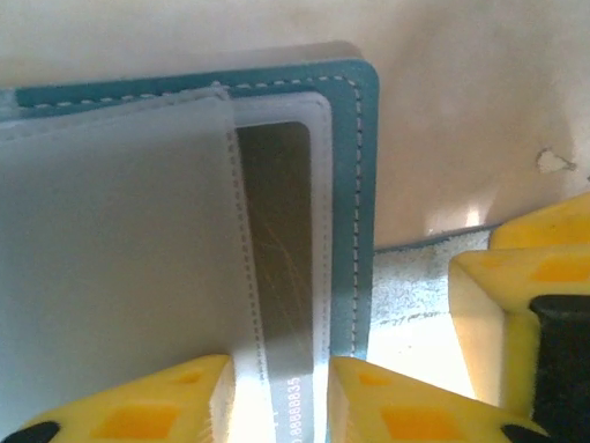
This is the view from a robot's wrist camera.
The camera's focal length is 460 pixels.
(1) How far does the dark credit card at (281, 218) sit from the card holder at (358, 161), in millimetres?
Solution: Roughly 18 millimetres.
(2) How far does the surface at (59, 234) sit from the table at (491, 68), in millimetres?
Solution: Roughly 86 millimetres.
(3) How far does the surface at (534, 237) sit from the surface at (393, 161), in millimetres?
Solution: Roughly 37 millimetres.
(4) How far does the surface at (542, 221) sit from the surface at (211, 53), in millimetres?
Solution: Roughly 77 millimetres.
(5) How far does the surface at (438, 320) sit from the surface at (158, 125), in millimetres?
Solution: Roughly 83 millimetres.
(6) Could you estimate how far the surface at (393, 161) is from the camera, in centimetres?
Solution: 9 centimetres or so.
